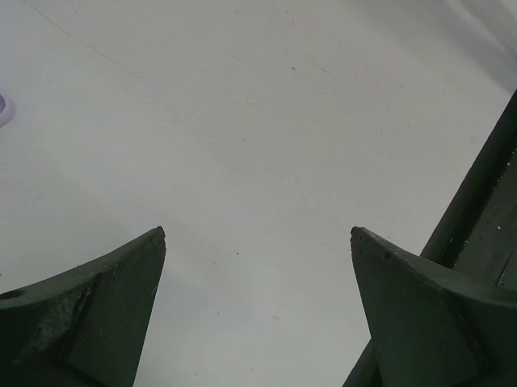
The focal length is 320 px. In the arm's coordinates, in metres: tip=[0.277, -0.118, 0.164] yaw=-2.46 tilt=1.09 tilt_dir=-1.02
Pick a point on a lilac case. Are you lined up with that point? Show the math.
Lilac case: pixel (8, 109)
Where the gripper would land, going straight down: (219, 246)
Error right in the picture ≈ -0.184 m
Error up in the picture ≈ 0.113 m
Picture right, in the arm's axes = (cos(yaw), sin(yaw)) = (cos(-2.46), sin(-2.46)) = (-0.777, -0.630)
Picture up, in the arm's axes = (-sin(yaw), cos(yaw)) = (0.630, -0.777)
Move = error right × picture right + error up × picture up = -0.184 × (-0.777, -0.630) + 0.113 × (0.630, -0.777) = (0.214, 0.028) m
Goal = tip + move = (0.277, -0.118) + (0.214, 0.028) = (0.491, -0.090) m
Distance to move = √(0.214² + 0.028²) = 0.216 m
Lined up (within 0.02 m)? 0.216 ≥ 0.02, so no
